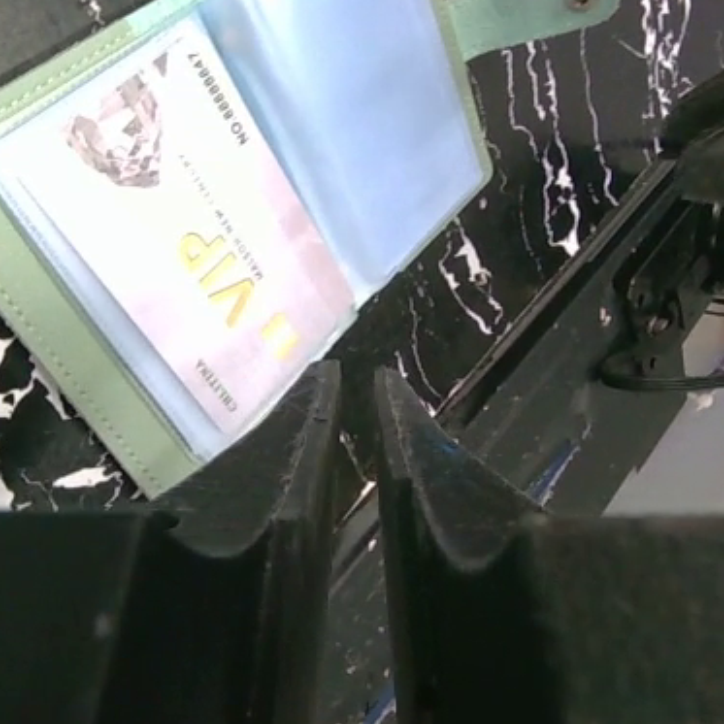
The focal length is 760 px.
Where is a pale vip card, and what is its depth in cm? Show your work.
Pixel: (160, 179)
Edge pixels: (115, 297), (278, 165)
Size in the image = sqrt((278 - 115)^2 + (297 - 165)^2) = 210 px
Real size: about 5.3 cm
Depth = focal length * real size / size in the image = 760 * 5.3 / 210 = 19.2 cm
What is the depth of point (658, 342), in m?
0.384
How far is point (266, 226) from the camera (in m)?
0.196
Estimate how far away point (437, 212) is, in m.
0.244
